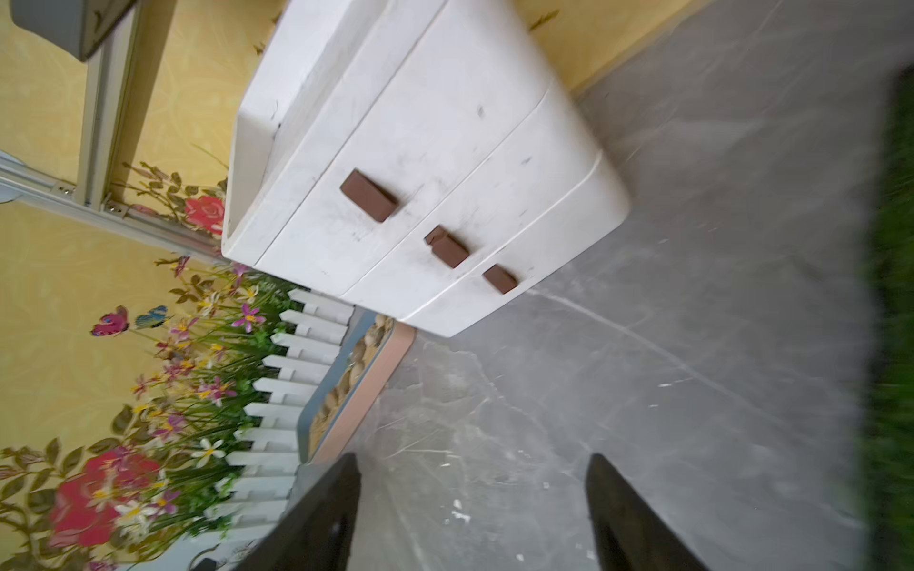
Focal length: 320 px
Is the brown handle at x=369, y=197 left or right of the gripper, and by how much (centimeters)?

Left by 6.5cm.

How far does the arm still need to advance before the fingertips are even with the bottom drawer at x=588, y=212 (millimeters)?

224mm.

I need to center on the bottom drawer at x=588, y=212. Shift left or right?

Right.

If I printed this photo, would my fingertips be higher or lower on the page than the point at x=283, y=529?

Higher.

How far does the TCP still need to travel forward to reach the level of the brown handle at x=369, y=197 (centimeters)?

15.3cm.

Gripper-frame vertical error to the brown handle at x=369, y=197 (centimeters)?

Up by 4.2cm.

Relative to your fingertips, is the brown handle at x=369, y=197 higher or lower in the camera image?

Higher.

